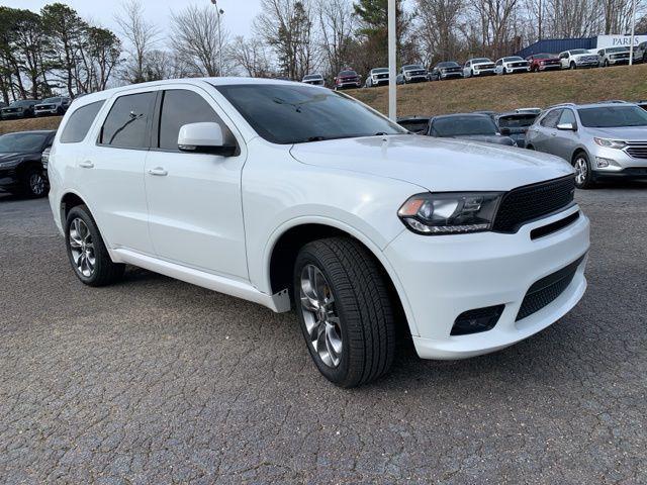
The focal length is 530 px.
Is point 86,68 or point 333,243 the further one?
point 86,68

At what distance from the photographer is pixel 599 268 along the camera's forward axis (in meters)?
4.88

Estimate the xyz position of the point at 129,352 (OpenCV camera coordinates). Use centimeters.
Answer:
(-132, 75, 359)

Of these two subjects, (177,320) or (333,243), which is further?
(177,320)

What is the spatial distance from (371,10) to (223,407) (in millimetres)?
59034

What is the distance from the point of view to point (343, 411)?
9.03ft

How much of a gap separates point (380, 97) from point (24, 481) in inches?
1399

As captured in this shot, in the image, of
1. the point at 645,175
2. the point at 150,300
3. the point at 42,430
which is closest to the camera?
the point at 42,430

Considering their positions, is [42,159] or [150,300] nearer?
[150,300]

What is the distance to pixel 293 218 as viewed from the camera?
289 centimetres

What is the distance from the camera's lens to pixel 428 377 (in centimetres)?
304

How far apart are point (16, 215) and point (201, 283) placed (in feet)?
27.3

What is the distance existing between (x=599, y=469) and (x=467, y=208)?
1.24 m

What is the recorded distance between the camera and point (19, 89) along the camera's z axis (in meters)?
54.4

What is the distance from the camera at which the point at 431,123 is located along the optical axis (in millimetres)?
12109

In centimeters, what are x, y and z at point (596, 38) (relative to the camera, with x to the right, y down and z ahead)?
(2670, -1989, 5147)

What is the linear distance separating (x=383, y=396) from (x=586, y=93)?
3375cm

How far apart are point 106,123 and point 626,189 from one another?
900 centimetres

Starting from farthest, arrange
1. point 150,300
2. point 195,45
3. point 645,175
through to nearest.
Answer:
point 195,45
point 645,175
point 150,300

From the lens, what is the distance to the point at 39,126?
33750 millimetres

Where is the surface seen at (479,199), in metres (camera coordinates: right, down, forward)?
(0.74, -0.20, 2.48)

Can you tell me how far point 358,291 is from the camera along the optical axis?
8.66ft

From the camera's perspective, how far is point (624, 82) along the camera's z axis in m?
31.3
